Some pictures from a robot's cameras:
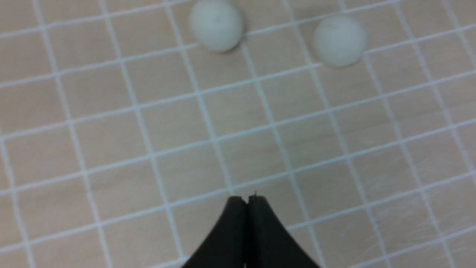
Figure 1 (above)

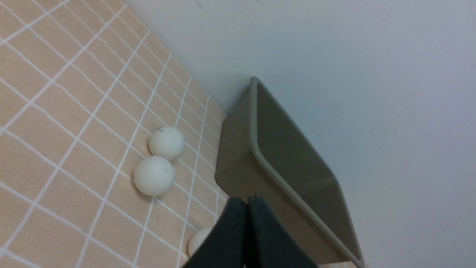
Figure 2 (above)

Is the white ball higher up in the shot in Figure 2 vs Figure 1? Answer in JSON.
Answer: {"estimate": "no"}
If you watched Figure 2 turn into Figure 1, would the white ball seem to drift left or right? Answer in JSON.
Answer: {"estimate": "right"}
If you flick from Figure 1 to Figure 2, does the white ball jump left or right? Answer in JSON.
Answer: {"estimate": "left"}
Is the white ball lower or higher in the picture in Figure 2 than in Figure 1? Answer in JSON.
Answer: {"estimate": "lower"}
